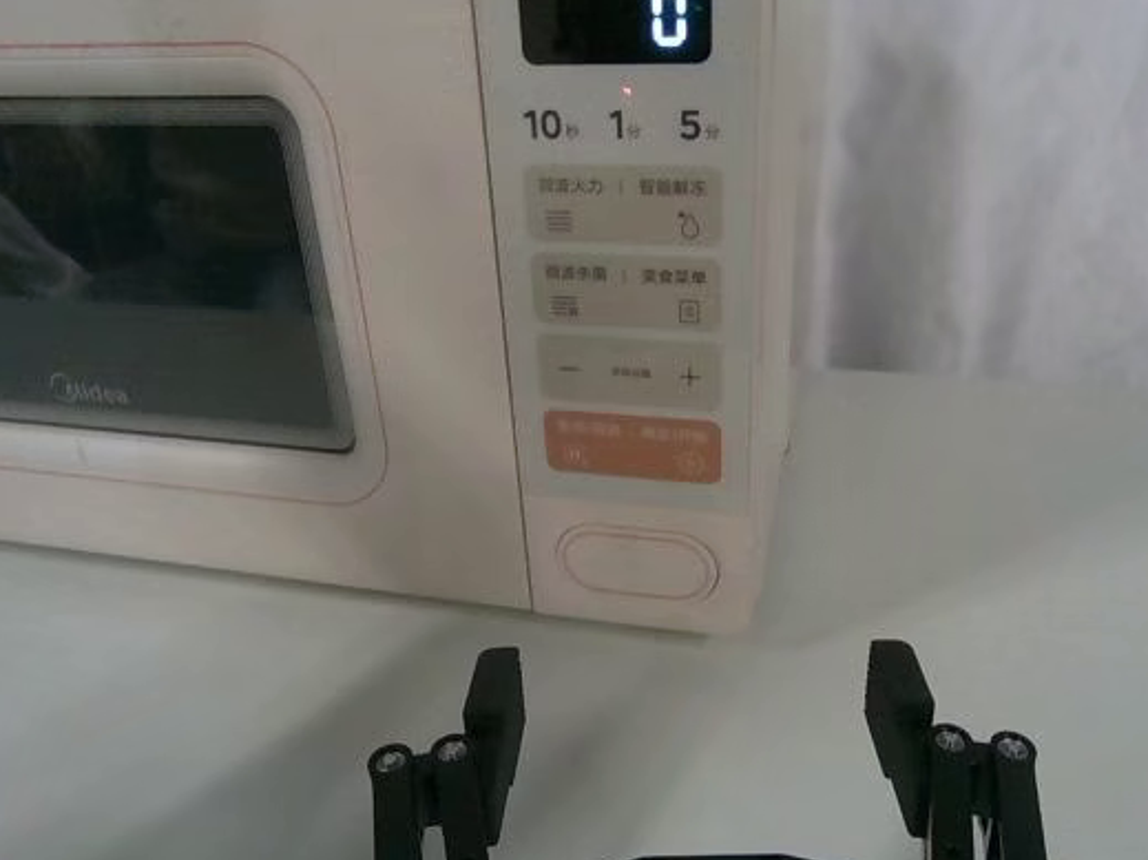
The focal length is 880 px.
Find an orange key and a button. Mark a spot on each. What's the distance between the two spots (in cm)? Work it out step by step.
Orange key: at (631, 449), depth ≈ 28.6 cm
Button: at (640, 562), depth ≈ 30.5 cm
Gap across the image ≈ 4.1 cm
Depth gap = 30.5 - 28.6 = 1.9 cm
Distance = sqrt(gap across the image^2 + depth gap^2) = sqrt(4.1^2 + 1.9^2) = 4.5 cm
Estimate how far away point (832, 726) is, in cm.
29.2
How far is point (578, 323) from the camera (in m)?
0.27
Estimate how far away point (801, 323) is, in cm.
64.3
